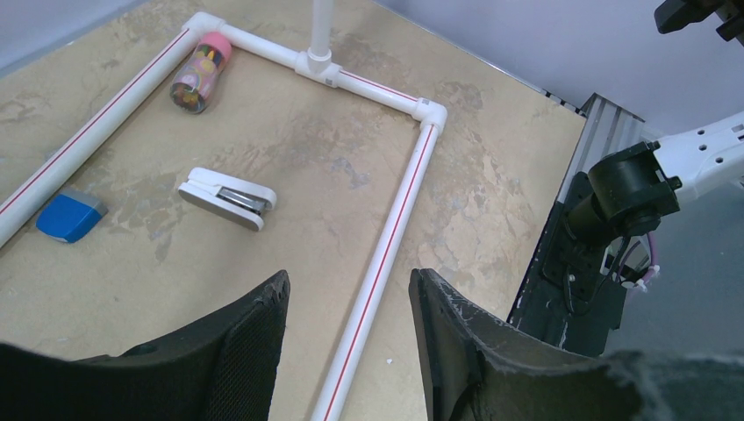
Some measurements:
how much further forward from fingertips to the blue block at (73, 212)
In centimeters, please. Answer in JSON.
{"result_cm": 18.3}

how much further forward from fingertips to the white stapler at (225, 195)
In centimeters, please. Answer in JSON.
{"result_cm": 22.3}

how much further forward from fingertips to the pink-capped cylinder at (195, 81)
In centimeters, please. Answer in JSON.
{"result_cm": 36.1}

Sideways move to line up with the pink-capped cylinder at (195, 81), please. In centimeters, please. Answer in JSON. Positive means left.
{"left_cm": 22.2}

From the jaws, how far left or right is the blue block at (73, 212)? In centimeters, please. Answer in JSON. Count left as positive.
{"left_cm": 31.1}

